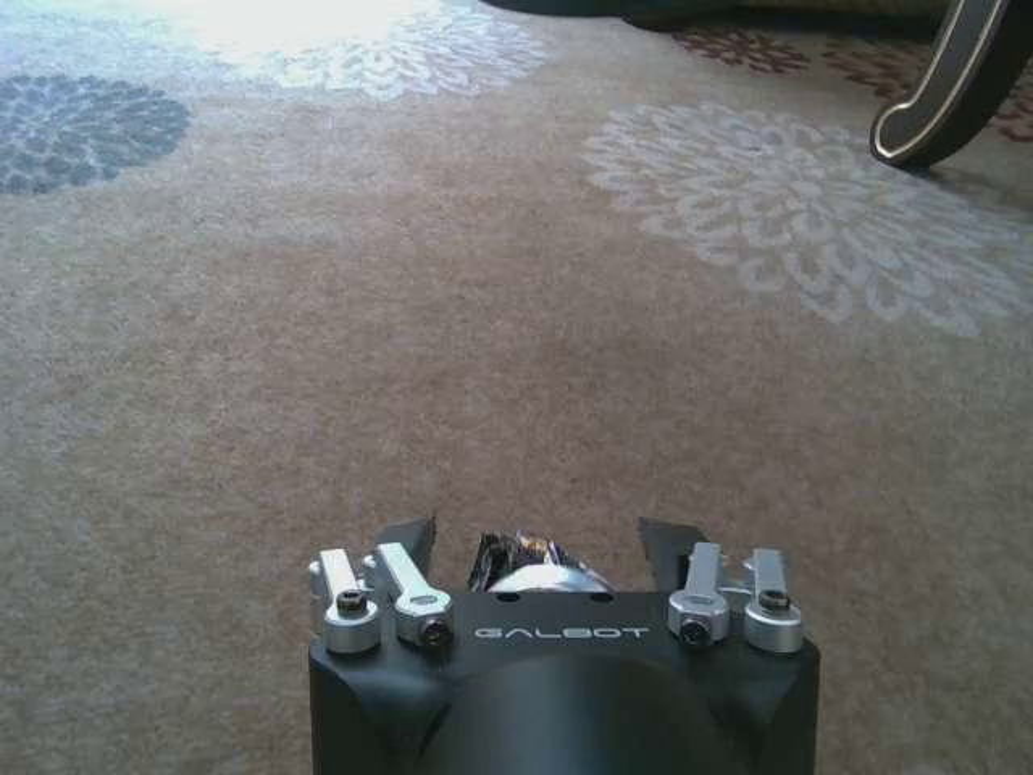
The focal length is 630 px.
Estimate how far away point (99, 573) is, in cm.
25.5
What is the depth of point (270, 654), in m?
0.239
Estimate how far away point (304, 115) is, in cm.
60.9
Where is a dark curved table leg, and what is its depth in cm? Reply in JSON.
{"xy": [985, 44], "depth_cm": 57.2}
